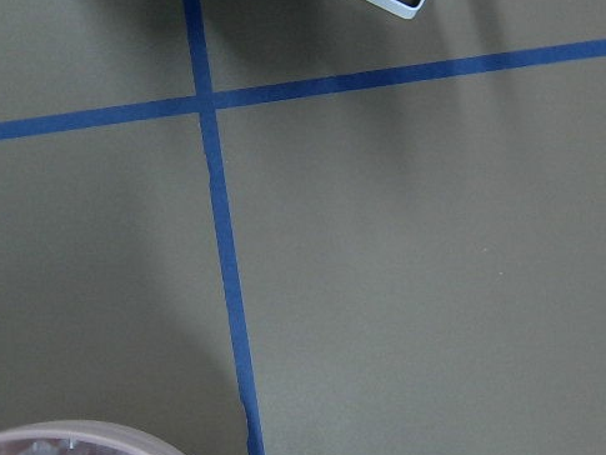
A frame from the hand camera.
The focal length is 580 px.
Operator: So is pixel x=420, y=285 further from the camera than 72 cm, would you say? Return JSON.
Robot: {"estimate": false}
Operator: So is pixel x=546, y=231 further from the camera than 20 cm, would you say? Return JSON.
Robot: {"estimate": true}
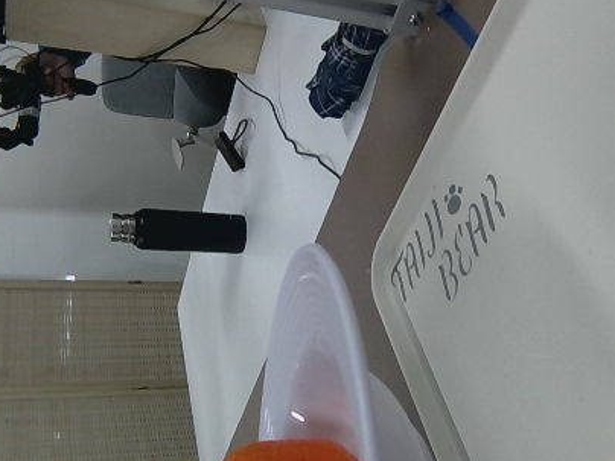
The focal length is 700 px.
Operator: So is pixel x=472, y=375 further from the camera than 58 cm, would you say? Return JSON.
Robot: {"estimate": false}
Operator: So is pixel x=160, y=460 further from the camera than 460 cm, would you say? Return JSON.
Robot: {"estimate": false}
